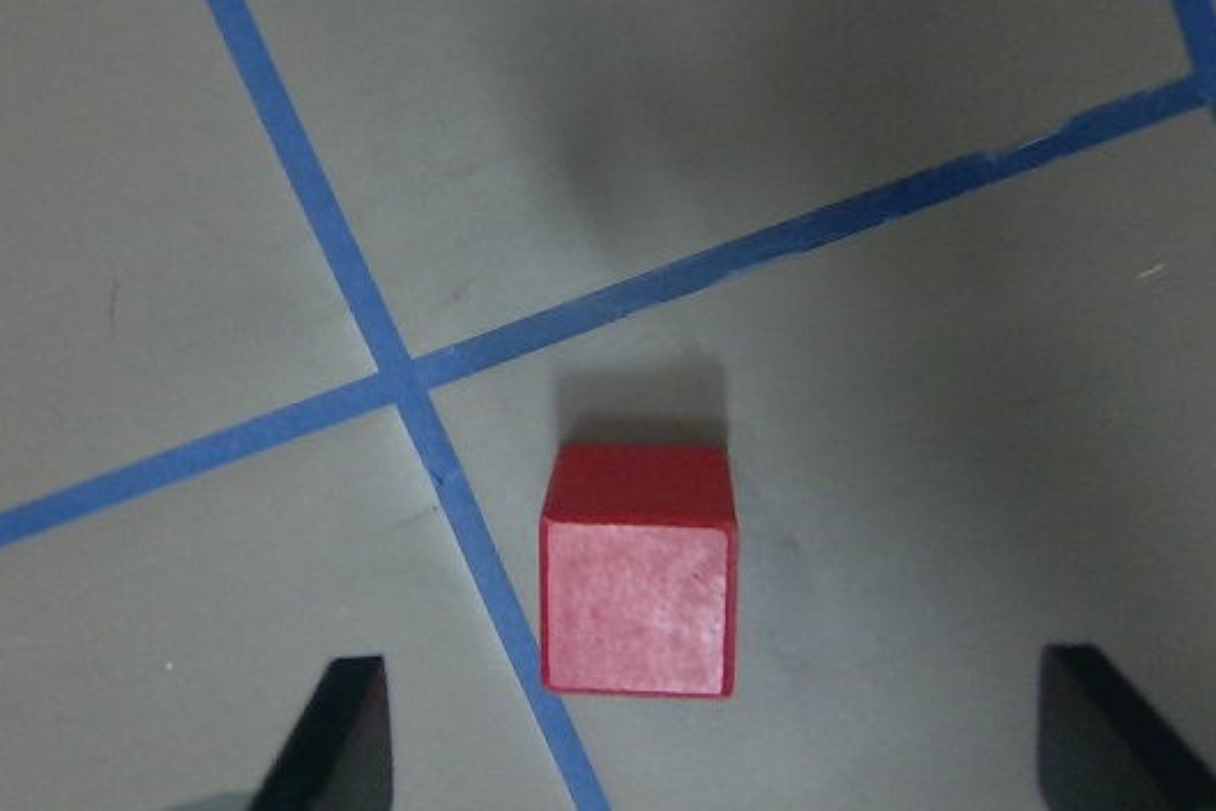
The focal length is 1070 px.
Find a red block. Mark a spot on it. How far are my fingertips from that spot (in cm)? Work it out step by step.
Where the fingertips would meet: pixel (706, 673), depth ≈ 16.0 cm
Red block: pixel (641, 540), depth ≈ 26.5 cm
Forward = object depth − fingertip depth = 26.5 − 16.0 = 10.5 cm
Right of the fingertips ≈ -0.8 cm
Down from the fingertips ≈ 0.5 cm
Straight-line distance = √(forward² + right² + down²) = √(10.5² + (-0.8)² + 0.5²) = 10.5 cm
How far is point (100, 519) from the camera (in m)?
0.320
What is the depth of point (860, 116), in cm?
28.5
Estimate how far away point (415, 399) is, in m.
0.309
